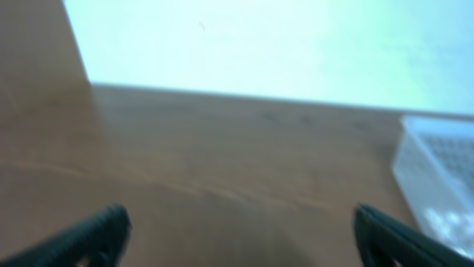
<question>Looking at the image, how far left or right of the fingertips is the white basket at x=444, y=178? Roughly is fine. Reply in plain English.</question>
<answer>211 mm to the right, more or less.</answer>
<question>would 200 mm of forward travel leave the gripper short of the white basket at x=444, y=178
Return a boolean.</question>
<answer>False</answer>
